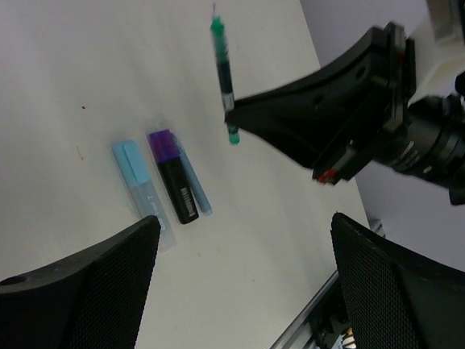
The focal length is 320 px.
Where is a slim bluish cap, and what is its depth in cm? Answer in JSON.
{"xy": [127, 155], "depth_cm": 30.5}
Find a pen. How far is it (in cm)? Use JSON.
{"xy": [217, 28], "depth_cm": 19.9}
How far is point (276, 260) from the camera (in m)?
0.466
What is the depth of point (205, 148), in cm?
40.3
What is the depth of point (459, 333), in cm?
6.0
